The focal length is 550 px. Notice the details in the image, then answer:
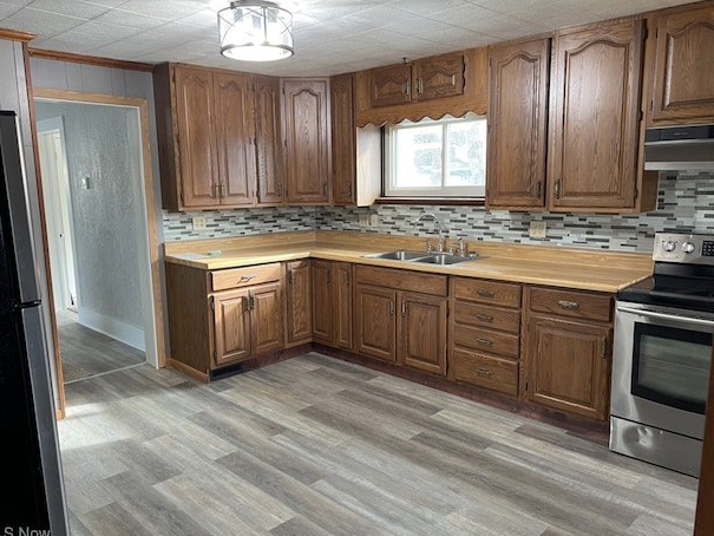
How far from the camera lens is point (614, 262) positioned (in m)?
3.33

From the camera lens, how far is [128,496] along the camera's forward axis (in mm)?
2505

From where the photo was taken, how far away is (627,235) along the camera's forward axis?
3280 mm

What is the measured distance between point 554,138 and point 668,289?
3.55 ft

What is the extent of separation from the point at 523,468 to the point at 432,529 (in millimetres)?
694

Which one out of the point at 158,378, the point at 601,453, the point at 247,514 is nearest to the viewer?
the point at 247,514

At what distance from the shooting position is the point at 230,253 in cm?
434

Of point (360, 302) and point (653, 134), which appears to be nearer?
point (653, 134)

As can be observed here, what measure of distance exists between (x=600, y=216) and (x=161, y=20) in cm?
275

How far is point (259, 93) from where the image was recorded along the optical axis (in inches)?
169

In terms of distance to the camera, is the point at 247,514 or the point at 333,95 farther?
the point at 333,95

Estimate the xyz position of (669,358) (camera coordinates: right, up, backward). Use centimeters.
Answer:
(150, -43, -263)

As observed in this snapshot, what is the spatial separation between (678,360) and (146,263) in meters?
3.52

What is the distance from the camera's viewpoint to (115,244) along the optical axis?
479 centimetres

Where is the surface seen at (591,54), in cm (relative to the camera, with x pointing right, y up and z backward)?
(131, 118, -304)

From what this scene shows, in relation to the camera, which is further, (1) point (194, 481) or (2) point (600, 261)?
(2) point (600, 261)

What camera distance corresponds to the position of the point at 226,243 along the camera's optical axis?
14.8 feet

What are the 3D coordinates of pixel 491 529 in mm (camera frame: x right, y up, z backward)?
(551, -1070, -2240)

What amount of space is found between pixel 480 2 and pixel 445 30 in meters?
0.49

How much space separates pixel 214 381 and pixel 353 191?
71.6 inches

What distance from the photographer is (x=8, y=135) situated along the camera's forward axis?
131cm

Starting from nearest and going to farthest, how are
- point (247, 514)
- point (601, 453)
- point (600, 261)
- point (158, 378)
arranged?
point (247, 514) < point (601, 453) < point (600, 261) < point (158, 378)

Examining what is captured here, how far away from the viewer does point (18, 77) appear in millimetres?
3023
